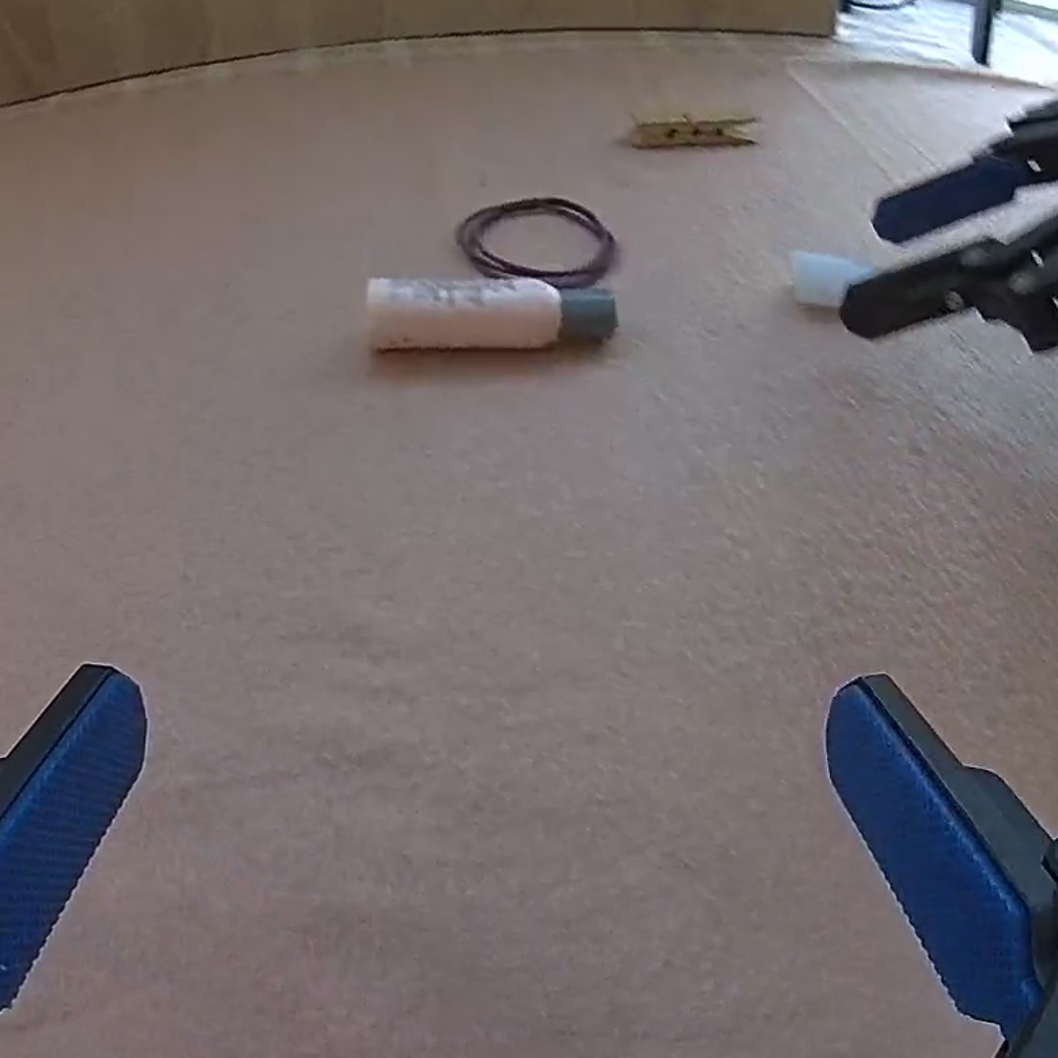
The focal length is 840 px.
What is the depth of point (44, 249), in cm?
28.9
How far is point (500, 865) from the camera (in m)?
0.14
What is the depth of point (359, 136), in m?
0.34
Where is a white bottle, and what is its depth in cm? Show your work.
Pixel: (410, 314)
Endpoints: (367, 315), (615, 315)
Span in pixels = 615 - 367 = 248 px
Actual span: about 7.2 cm
Depth = focal length * actual span / span in pixels = 840 * 7.2 / 248 = 24.4 cm
